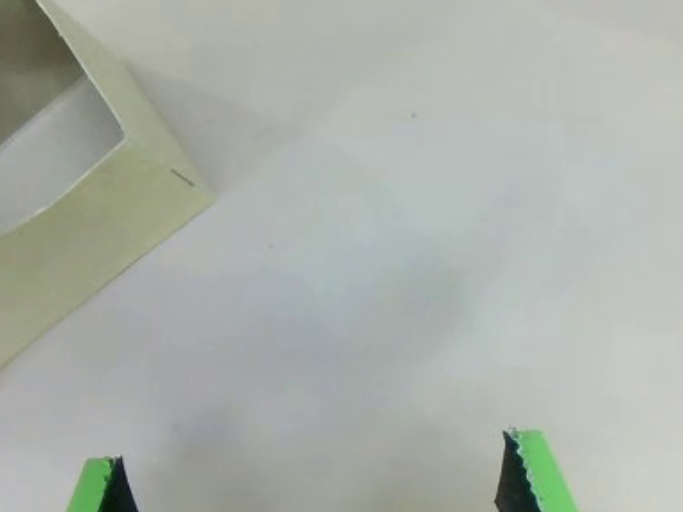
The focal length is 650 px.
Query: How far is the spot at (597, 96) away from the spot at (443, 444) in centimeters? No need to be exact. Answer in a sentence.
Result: The distance of the spot at (597, 96) from the spot at (443, 444) is about 15 centimeters.
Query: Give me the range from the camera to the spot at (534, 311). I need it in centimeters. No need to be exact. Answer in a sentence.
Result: Looking through the camera, the spot at (534, 311) is about 23 centimeters away.
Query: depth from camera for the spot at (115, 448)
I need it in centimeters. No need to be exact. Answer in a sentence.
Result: The spot at (115, 448) lies at roughly 24 centimeters from the camera.
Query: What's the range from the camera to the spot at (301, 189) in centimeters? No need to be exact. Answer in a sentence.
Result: The spot at (301, 189) lies at roughly 24 centimeters from the camera.
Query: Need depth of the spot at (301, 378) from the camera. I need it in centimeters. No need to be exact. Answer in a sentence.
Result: Judging by eye, the spot at (301, 378) is 24 centimeters from the camera.
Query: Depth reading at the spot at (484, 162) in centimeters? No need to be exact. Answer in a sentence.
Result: Relative to the camera, the spot at (484, 162) sits at a depth of 24 centimeters.
